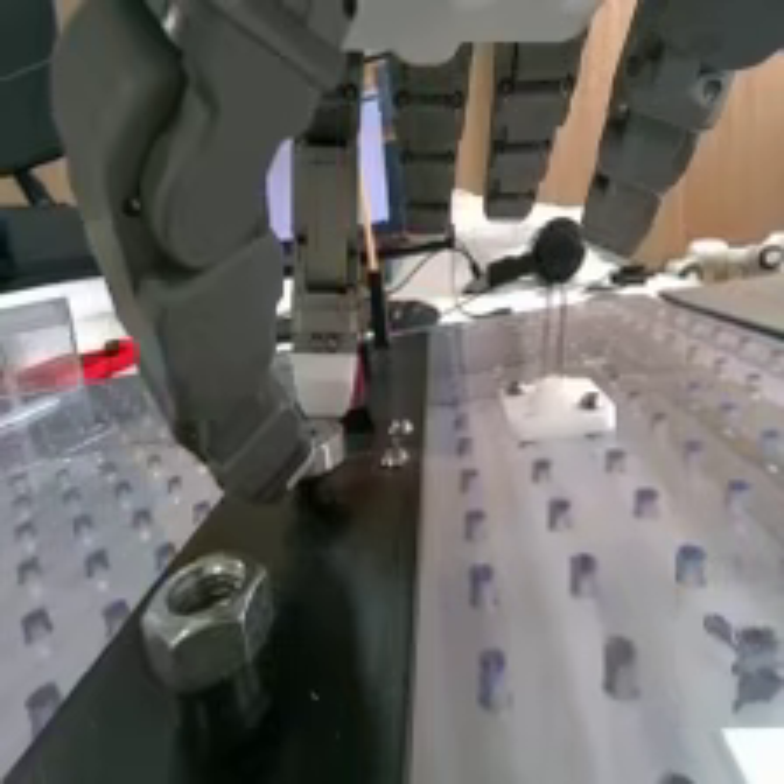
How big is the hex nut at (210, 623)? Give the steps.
True size ~ 1.9 cm
Opposite edges: (183, 568), (233, 668)
Size in the image = sqrt((233 - 183)**2 + (668 - 568)**2) = 112 px
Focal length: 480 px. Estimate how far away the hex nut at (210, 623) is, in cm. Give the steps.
Distance from the camera = focal length * true size / size in the image = 480 * 1.9 / 112 = 8.1 cm
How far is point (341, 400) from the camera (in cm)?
14.4
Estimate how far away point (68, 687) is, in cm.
10.7
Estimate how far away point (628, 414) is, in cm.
18.8
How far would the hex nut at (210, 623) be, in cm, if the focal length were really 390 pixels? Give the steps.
Distance from the camera = focal length * true size / size in the image = 390 * 1.9 / 112 = 6.6 cm
